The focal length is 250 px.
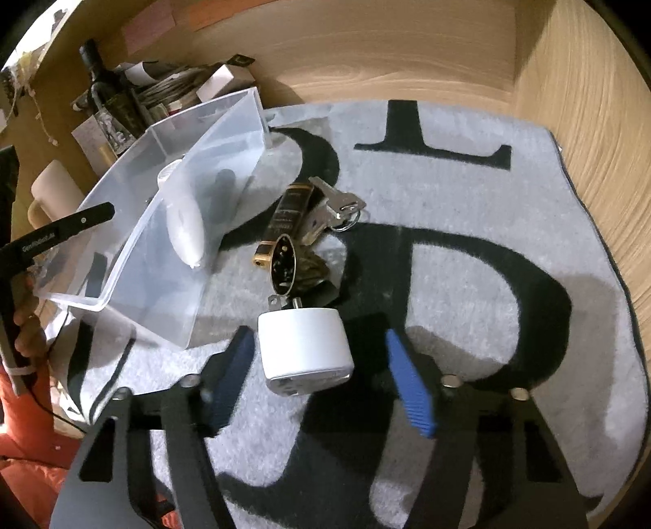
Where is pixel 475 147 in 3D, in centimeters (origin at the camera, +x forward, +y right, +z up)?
(20.7, 16.7, 13.1)

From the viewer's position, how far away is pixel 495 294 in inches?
4.77

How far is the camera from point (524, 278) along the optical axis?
0.397ft

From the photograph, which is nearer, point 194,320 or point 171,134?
point 194,320

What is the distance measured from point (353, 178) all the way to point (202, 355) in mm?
178

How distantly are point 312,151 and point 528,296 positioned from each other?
23.3cm

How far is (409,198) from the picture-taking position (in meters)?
0.18

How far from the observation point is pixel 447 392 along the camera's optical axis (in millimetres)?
66

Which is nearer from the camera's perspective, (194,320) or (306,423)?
(306,423)

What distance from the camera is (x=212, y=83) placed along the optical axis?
28.6 centimetres

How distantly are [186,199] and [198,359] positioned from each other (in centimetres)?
10.0

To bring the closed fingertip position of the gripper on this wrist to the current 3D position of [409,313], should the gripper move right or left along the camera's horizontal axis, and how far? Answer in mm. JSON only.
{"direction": "right", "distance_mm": 48}

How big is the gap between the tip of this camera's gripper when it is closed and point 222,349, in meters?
0.06

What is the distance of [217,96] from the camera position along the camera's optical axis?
12.09 inches

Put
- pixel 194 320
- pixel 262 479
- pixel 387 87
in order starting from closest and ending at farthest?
pixel 262 479 < pixel 194 320 < pixel 387 87

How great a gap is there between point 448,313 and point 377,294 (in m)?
0.04

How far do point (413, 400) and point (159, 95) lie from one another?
468 mm

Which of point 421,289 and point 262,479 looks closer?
point 262,479

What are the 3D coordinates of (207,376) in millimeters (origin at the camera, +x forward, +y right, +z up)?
(73, -38, -36)

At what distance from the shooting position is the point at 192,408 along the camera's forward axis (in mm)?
60

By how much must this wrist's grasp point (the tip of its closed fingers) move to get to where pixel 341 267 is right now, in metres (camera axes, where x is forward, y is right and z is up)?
(0.025, 0.012, 0.038)

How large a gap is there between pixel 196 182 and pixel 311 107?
0.25 m

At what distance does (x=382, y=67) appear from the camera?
0.937ft

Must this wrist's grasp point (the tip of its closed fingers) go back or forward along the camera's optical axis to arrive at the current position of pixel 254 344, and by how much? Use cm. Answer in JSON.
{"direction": "back", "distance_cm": 2.2}

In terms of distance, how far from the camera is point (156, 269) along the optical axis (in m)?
0.11

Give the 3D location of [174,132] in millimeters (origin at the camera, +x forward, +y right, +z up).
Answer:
(253, -188, 179)

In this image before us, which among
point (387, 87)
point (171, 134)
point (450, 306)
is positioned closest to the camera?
point (450, 306)
